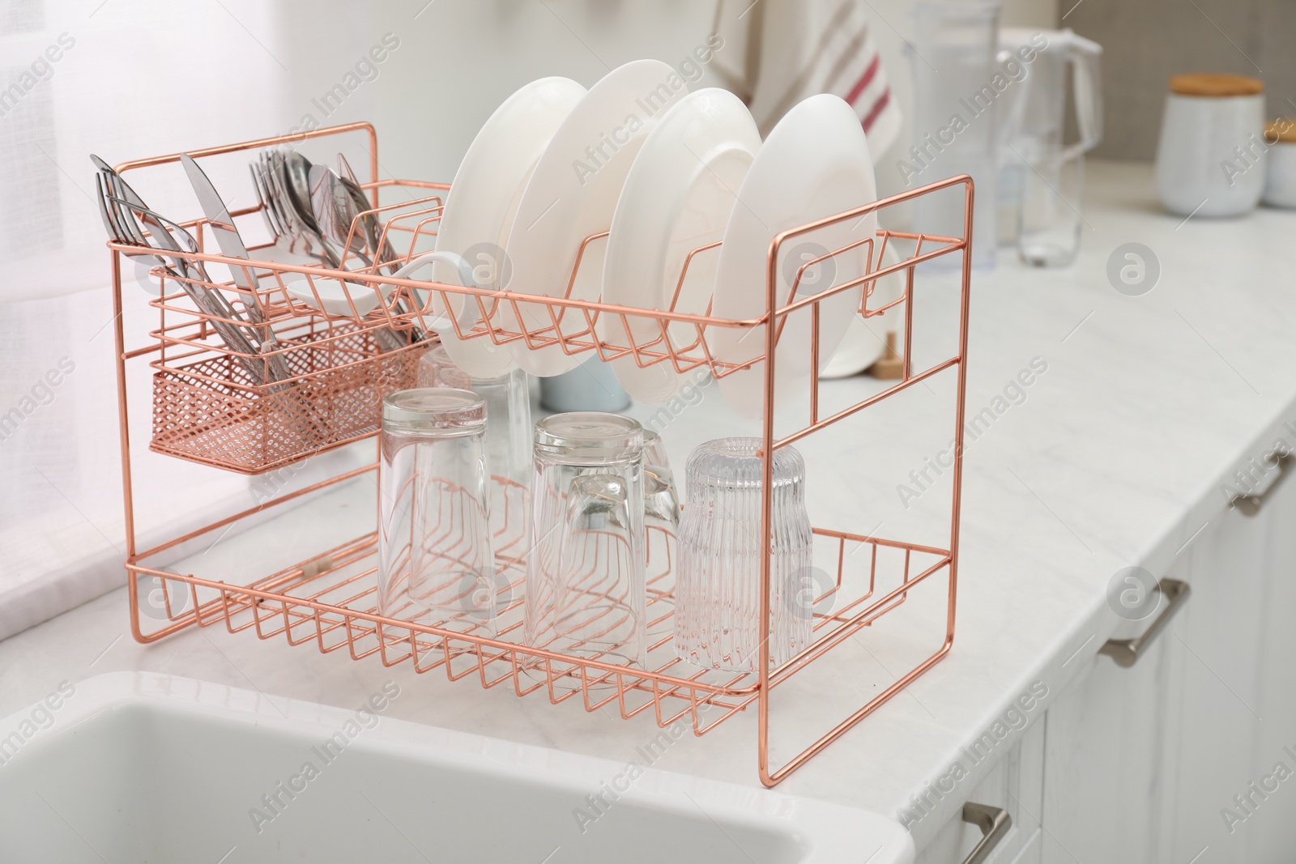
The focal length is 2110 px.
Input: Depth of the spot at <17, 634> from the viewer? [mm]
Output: 1297
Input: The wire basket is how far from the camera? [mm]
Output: 1218
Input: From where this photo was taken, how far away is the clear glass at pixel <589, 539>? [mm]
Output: 1155
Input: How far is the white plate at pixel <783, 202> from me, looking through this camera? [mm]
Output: 1090
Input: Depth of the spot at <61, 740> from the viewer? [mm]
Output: 1151
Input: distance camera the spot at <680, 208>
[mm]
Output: 1111
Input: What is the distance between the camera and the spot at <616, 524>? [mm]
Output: 1153
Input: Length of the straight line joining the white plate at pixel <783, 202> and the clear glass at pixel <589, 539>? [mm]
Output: 214
